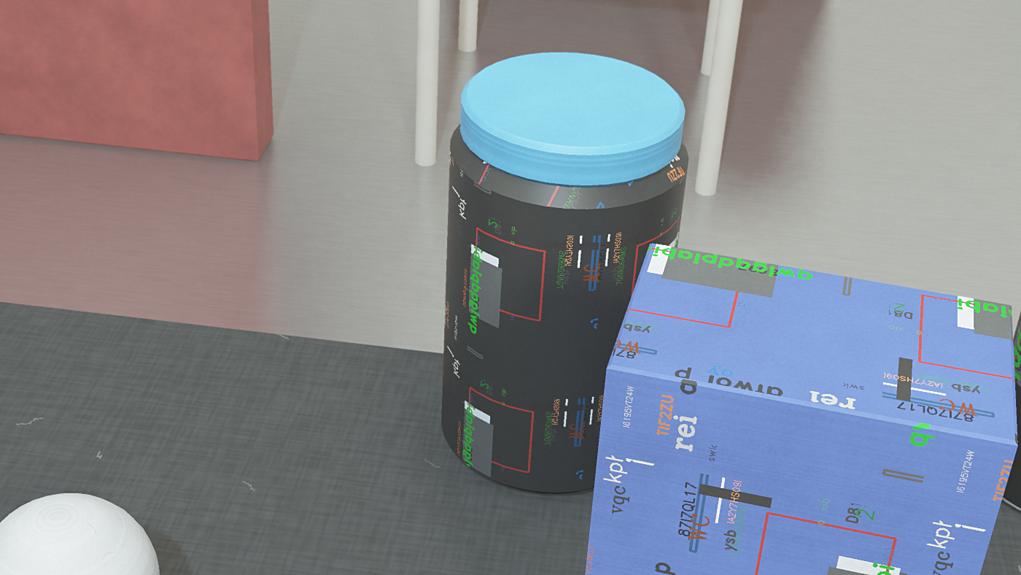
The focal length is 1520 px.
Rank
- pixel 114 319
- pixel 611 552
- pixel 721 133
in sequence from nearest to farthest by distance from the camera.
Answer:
pixel 611 552, pixel 114 319, pixel 721 133

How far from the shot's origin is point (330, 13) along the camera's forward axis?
247.5cm

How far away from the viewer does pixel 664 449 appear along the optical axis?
0.364 meters

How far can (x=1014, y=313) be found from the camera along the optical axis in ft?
5.987

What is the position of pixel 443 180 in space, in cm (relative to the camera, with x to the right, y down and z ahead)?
(-8.9, -14.2, 202.8)

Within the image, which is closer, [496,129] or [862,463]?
[862,463]

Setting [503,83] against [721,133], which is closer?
[503,83]

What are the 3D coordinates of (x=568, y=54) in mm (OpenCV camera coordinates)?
(21, -84, 547)

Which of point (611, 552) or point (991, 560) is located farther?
point (991, 560)

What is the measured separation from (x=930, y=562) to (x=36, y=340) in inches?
15.93

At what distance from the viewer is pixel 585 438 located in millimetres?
548

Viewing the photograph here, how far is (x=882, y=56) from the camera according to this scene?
2441 mm

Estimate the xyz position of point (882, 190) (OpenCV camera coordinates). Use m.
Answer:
(0.503, -0.131, 2.065)

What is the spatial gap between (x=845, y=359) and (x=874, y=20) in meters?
2.315

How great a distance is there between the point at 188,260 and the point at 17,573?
1.406 m

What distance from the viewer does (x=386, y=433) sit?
593 millimetres

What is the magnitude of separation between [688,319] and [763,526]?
5.3 centimetres

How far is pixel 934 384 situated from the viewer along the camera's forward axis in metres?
0.355

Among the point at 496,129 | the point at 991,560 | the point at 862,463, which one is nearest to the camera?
the point at 862,463

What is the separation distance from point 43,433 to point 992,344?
366 mm

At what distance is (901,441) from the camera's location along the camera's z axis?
1.135 feet

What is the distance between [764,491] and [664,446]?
2.6cm

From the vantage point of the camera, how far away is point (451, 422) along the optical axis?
57.2 centimetres
